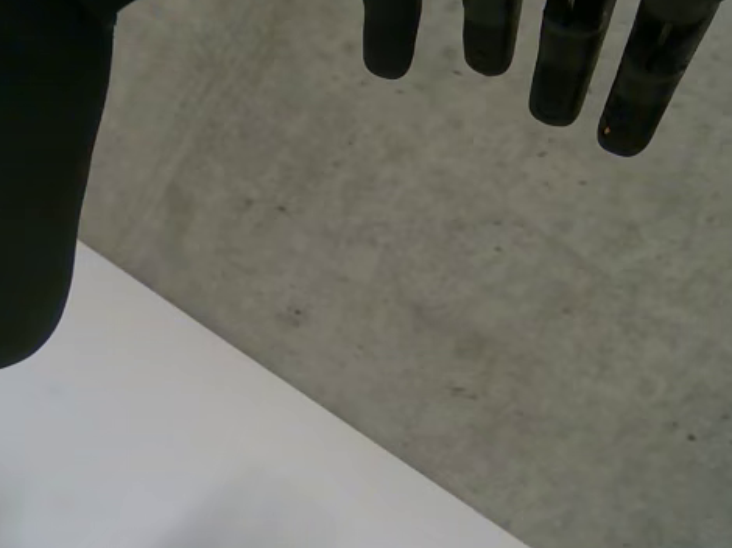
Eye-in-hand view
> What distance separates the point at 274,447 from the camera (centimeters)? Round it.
Around 57 centimeters
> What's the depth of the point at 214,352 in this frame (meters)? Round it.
Around 0.68 meters
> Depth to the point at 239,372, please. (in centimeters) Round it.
Around 66 centimeters
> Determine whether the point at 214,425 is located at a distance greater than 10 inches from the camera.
Yes
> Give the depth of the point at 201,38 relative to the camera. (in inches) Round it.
Around 27 inches
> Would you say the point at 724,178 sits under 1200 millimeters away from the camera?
Yes
